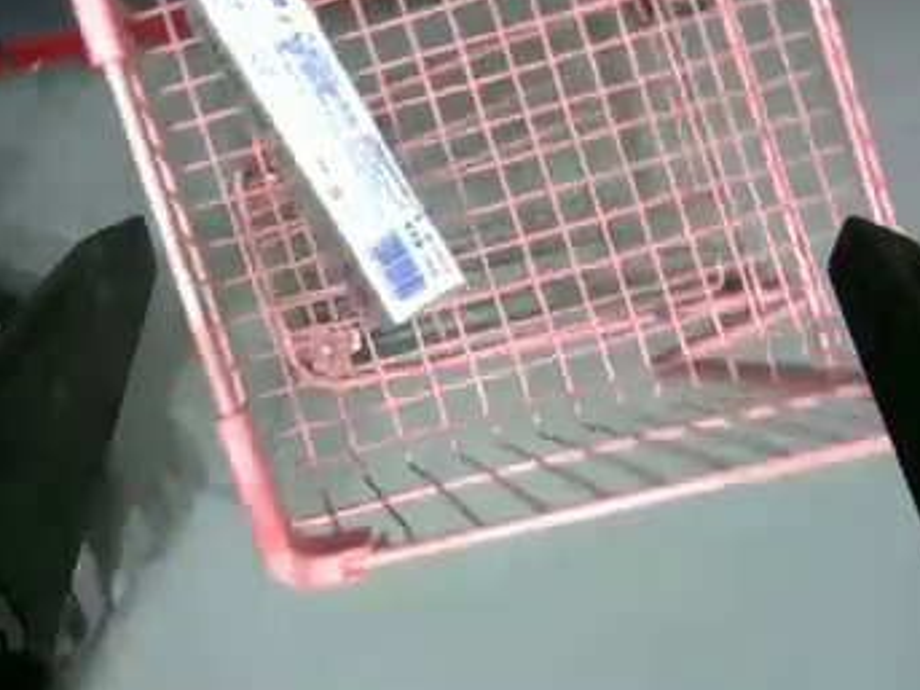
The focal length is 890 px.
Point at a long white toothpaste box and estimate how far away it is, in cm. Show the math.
Location: (248, 9)
Endpoints: (285, 154), (363, 107)
Size in the image = sqrt((363 - 285)**2 + (154 - 107)**2) = 91 px
True size ~ 4.4 cm
Distance from the camera = focal length * true size / size in the image = 890 * 4.4 / 91 = 43.0 cm
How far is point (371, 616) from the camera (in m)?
1.132
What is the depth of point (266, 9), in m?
0.426
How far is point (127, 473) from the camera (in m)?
1.080
